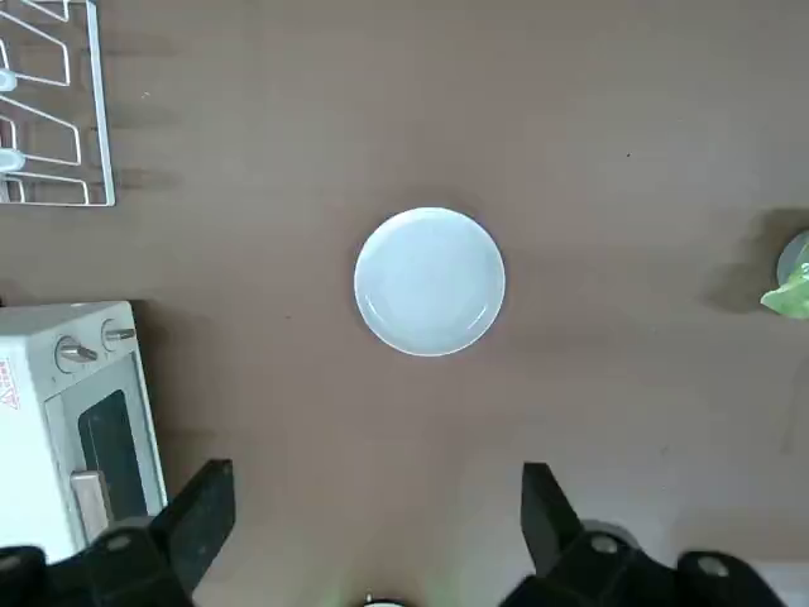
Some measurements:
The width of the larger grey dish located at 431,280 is 7.3 inches.
